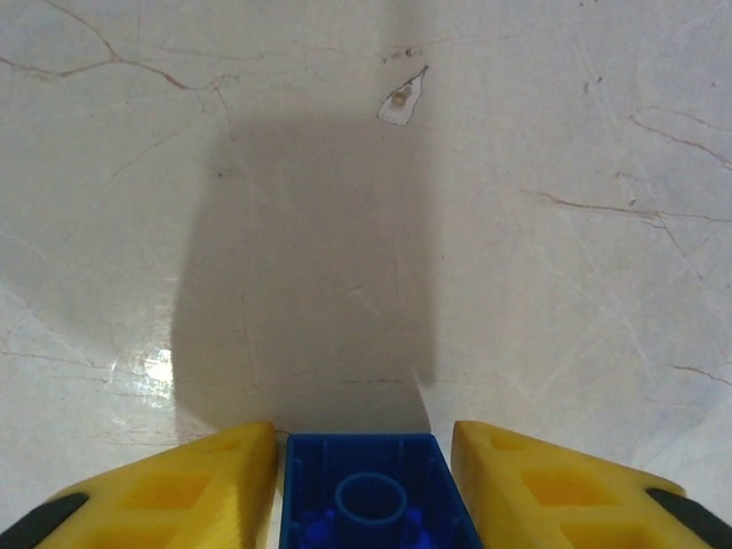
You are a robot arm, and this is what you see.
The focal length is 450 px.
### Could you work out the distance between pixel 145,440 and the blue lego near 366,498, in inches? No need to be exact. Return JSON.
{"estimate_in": 2}

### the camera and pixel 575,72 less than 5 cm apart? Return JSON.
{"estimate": false}

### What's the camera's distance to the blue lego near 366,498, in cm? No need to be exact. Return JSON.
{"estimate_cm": 8}

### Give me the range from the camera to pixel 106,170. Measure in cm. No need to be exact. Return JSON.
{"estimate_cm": 8}

